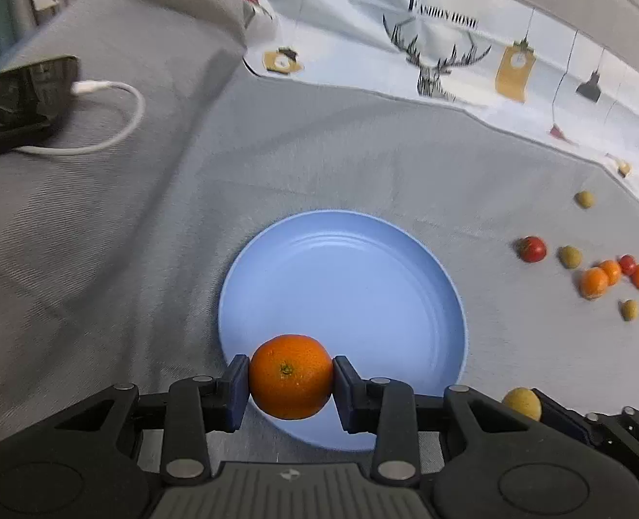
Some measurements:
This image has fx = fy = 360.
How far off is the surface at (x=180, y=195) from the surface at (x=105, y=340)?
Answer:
15.8 cm or so.
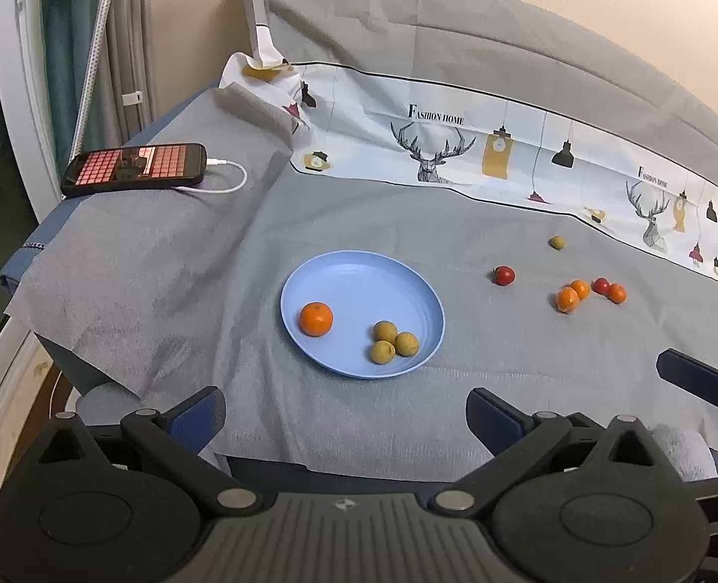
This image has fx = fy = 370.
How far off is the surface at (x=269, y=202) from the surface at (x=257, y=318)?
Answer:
24.1 cm or so.
